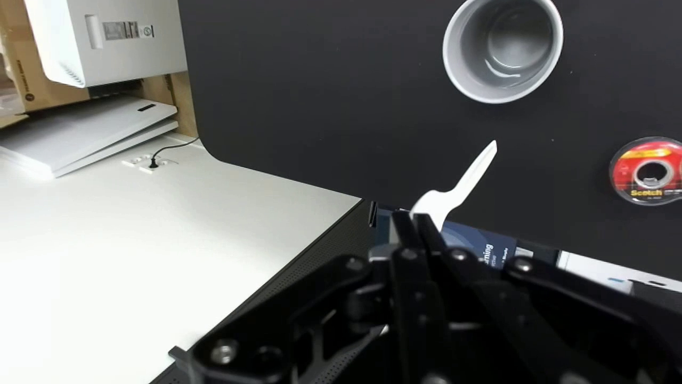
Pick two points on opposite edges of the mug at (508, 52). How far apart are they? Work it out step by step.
Real span ~ 8.3 cm
Edge pixels: (443, 52), (560, 52)
Span in pixels = 560 - 443 = 117 px
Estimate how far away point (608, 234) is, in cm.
43.3
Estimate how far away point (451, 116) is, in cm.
46.4
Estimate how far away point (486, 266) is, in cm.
12.3
